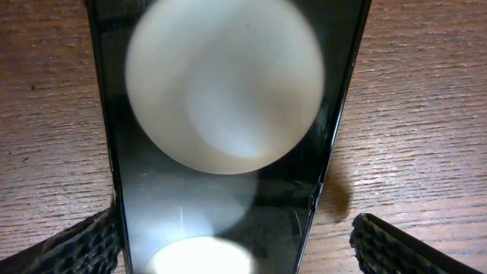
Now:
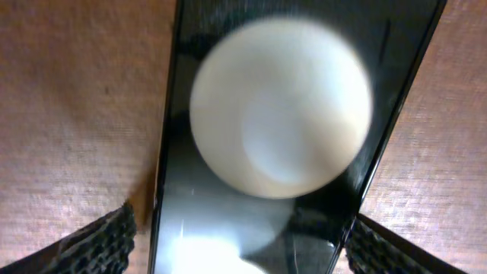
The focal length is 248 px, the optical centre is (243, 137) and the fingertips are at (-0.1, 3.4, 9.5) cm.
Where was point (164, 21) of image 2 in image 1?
[76, 0]
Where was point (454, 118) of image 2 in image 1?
[410, 66]
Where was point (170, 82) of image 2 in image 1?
[99, 67]
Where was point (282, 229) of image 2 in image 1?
[250, 202]
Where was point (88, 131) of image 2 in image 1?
[25, 132]
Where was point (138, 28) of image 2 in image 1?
[47, 11]
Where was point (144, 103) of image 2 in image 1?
[77, 94]
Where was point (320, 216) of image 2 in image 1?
[287, 185]
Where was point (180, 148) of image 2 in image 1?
[127, 136]
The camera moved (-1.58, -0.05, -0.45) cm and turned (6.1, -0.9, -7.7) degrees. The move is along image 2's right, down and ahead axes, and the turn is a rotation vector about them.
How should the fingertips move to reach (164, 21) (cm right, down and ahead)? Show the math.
Match in image 1: (76, 0)
Lens distortion: small
Without the rotation = (76, 0) rotated by (-6.1, 0.9, 7.7) degrees = (107, 15)
Shift in x = 107 - 164 = -57 px
Pixels from centre = 107 - 243 = -136 px
Depth = (focal length * move right - pixels from centre * move ahead) / shift = (248 * (-1.58) - (-136) * (-0.45)) / (-57) = (-391.84 - 61.2) / (-57) = -453.04 / (-57) = 7.9 cm
Right of the camera = (x - centre x) * depth / focal length = (164 - 243) * 7.9 / 248 = -2.5 cm
Down from the camera = (y - centre y) * depth / focal length = (21 - 137) * 7.9 / 248 = -3.7 cm
From the fingertips = (right, down, depth) - fingertips = (-2.5, -3.7, 7.9) - (-0.1, 3.4, 9.5) = (-2.4, -7.1, -1.6) cm
Is that point where the fingertips would close? no
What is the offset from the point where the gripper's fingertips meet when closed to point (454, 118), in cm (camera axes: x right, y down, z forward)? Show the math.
Match in image 1: (410, 66)
Lens distortion: small
Without the rotation = (410, 66) rotated by (-6.1, 0.9, 7.7) degrees = (419, 116)
Shift in x = 419 - 454 = -35 px
Pixels from centre = 419 - 243 = 176 px
Depth = (focal length * move right - pixels from centre * move ahead) / shift = (248 * (-1.58) - 176 * (-0.45)) / (-35) = (-391.84 - (-79.2)) / (-35) = -312.64 / (-35) = 8.9 cm
Right of the camera = (x - centre x) * depth / focal length = (454 - 243) * 8.9 / 248 = 7.6 cm
Down from the camera = (y - centre y) * depth / focal length = (118 - 137) * 8.9 / 248 = -0.7 cm
From the fingertips = (right, down, depth) - fingertips = (7.6, -0.7, 8.9) - (-0.1, 3.4, 9.5) = (7.7, -4.1, -0.6) cm
Is that point where the fingertips would close? no
